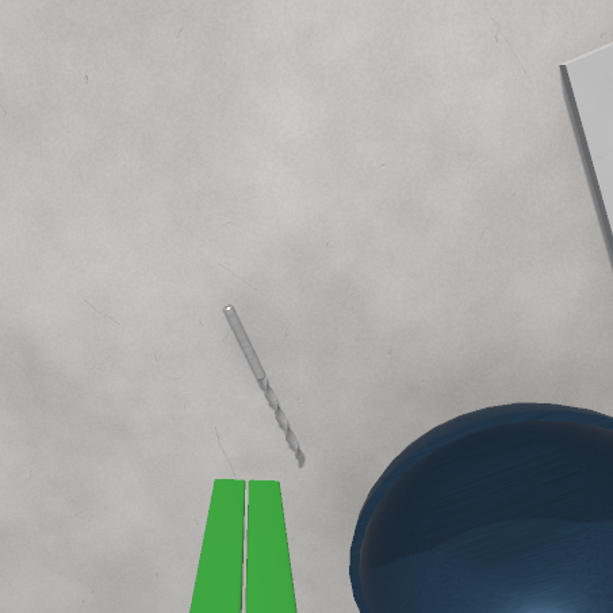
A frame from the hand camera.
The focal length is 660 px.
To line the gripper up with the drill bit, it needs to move 0.003 metres to the right.
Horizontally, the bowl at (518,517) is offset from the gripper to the right.
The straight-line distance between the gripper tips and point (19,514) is 0.137 metres.
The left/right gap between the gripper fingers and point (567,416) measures 0.085 metres to the right.
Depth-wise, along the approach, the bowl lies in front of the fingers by 0.070 metres.
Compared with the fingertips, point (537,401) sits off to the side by 0.091 metres to the right.
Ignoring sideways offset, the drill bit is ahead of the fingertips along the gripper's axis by 0.075 metres.
